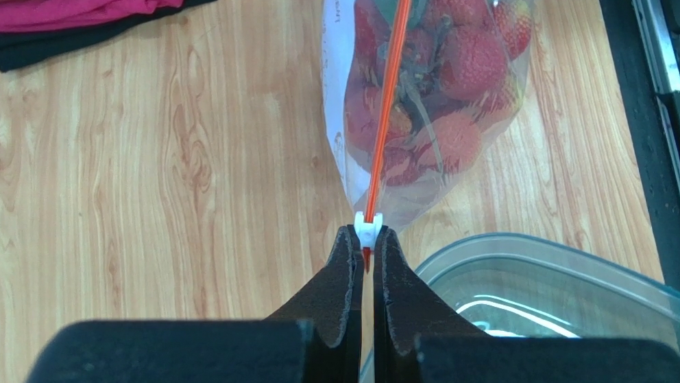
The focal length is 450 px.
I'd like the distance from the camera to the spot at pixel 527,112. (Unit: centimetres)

36.0

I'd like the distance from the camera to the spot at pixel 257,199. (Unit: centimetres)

38.1

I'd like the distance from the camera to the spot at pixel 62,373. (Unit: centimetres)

3.3

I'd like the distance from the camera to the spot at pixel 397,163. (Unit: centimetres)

16.1

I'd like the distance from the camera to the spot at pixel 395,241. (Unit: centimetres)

13.2

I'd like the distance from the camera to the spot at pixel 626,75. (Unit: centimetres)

35.6

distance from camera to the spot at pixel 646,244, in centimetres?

33.2

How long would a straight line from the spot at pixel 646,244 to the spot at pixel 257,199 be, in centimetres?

31.6

